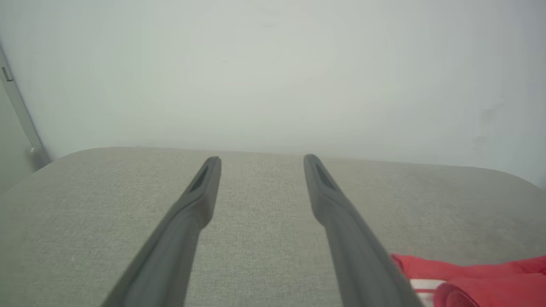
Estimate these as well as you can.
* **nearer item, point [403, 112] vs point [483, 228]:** point [483, 228]
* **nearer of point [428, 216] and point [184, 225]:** point [184, 225]
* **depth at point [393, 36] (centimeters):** 52.3
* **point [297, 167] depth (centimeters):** 41.9
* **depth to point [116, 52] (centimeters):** 51.5
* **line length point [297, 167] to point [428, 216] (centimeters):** 22.8
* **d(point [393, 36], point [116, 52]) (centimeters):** 70.2
